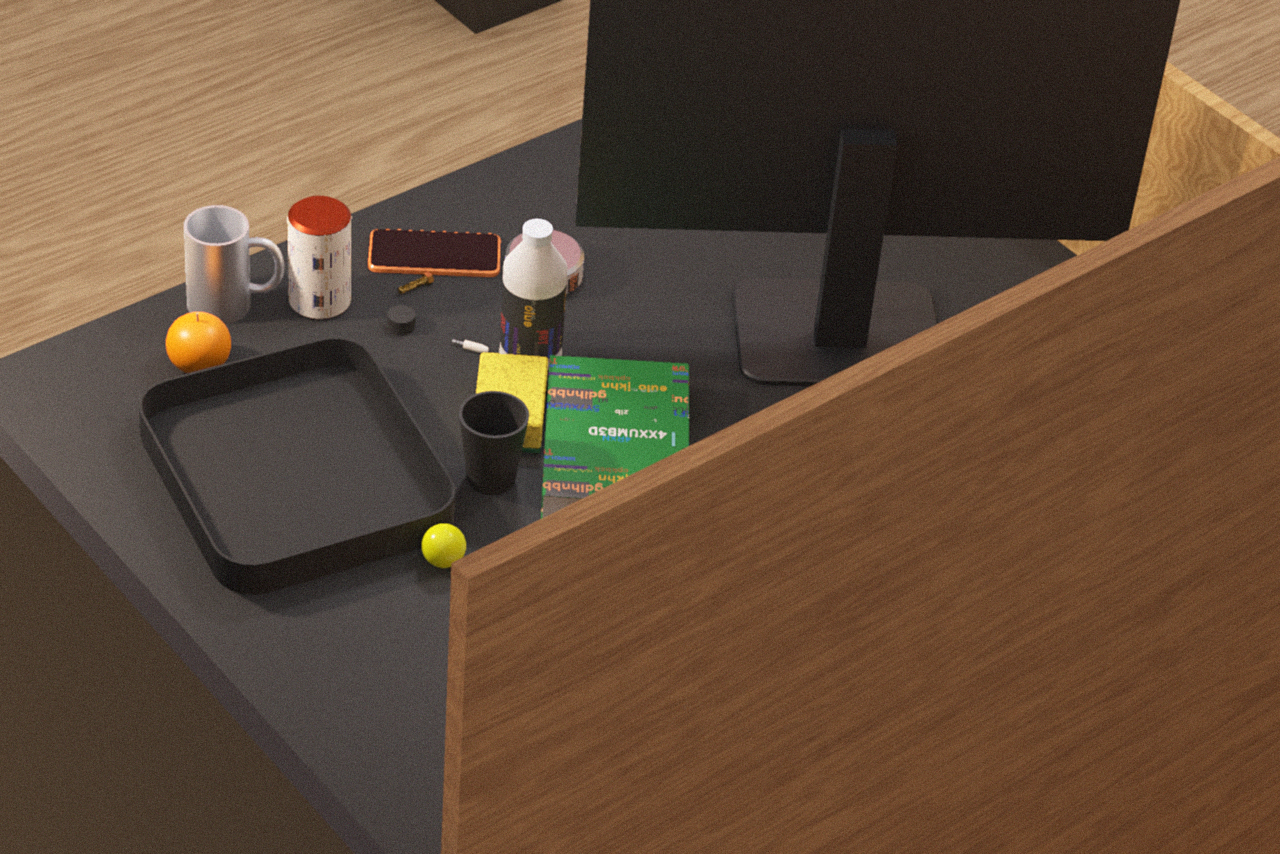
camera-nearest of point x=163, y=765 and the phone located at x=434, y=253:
Point x=163, y=765
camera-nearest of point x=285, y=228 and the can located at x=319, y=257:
The can located at x=319, y=257
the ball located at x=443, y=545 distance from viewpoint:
2.92 m
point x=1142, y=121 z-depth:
3.07 m
